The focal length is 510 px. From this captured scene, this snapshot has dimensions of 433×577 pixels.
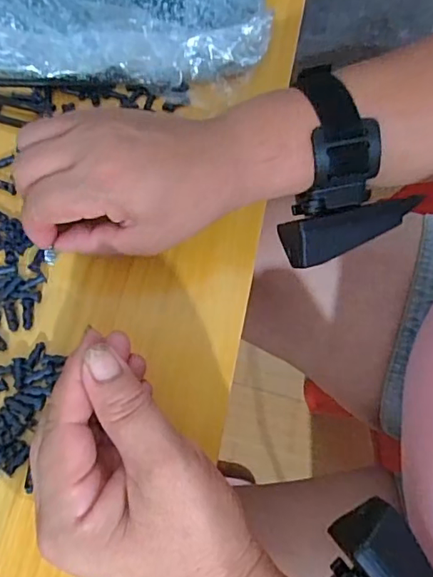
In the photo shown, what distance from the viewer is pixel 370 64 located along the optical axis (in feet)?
0.893

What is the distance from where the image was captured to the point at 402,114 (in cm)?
26.8

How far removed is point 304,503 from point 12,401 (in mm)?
237

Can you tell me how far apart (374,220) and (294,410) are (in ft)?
1.753

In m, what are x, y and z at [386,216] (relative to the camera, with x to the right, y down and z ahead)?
(0.101, -0.046, 0.310)

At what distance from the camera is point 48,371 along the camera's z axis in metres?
0.272

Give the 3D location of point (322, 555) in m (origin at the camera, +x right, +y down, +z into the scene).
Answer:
(0.066, 0.167, 0.342)

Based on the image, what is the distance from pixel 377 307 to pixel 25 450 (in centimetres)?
26.8

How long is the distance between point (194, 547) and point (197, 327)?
12.6 cm

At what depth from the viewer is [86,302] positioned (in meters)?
0.292

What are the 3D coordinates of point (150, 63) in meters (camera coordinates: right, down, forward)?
(-0.046, -0.158, 0.340)

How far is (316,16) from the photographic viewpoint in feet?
2.722

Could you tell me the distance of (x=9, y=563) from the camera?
244 mm

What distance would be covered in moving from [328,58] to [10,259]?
80.2 cm

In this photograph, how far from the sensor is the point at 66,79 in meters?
0.336

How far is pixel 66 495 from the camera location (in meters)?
0.197

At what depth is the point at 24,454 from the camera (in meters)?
0.258
